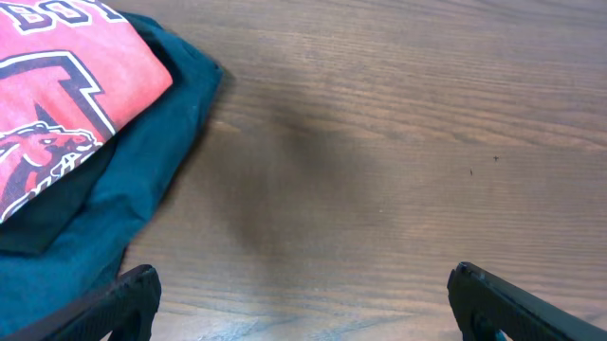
> If an object sitting exactly at the photo's centre swapped places with the dark fabric seen at (30, 230), which way would that object move, right or left?
left
> A vertical line starts at the photo's centre and slides sideways. To reach a side edge without ever crossing the navy cloth seen at (45, 279), which way should it slide, right or left?
right
> If I flick the red T-shirt seen at (85, 76) sideways toward whichever left-or-right border of the image is closest, does it go left or right?
left
> If I flick the dark fabric seen at (30, 230) sideways toward whichever left-or-right border of the image is farthest, does it go left or right?
right
